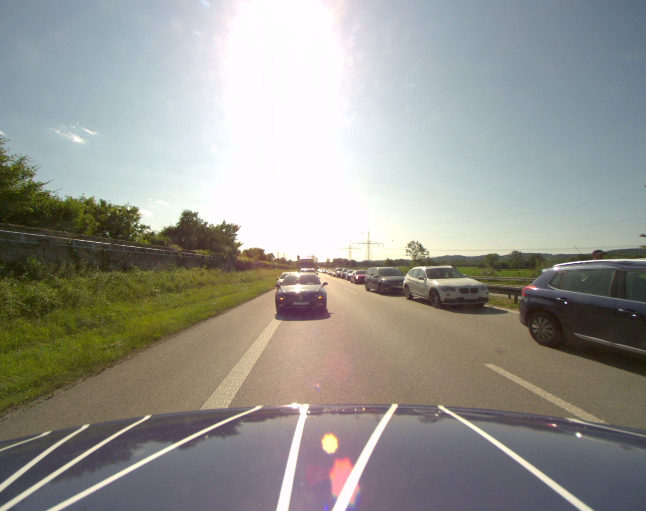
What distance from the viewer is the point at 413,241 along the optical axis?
224 feet

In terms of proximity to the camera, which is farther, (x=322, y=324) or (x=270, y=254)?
(x=270, y=254)

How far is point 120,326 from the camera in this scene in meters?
7.42

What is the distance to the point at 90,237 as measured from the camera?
437 inches

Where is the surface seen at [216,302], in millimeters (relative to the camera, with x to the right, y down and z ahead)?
(-5951, 2572, 14015)

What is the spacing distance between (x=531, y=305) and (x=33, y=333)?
10848mm

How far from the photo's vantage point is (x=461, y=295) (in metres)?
9.39

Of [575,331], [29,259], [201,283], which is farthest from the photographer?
[201,283]

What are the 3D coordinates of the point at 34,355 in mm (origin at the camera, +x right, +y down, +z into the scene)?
(-6092, 2091, 5014)

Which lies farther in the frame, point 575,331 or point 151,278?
point 151,278

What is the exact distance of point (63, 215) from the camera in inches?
376

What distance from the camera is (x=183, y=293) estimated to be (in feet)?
44.7

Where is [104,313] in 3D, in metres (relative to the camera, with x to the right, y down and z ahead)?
(-7.09, 1.87, 7.95)

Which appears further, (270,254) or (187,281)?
(270,254)

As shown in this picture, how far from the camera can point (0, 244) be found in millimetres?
6647

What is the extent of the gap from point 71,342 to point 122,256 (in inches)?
268

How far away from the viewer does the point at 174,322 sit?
846cm

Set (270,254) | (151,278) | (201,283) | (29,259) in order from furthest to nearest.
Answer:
(270,254), (201,283), (151,278), (29,259)

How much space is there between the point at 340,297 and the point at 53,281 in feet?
39.8

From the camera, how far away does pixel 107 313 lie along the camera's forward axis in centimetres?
800

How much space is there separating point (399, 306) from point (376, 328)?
4.32 meters

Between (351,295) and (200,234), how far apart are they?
15.7m

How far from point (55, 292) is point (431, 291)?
1256 cm
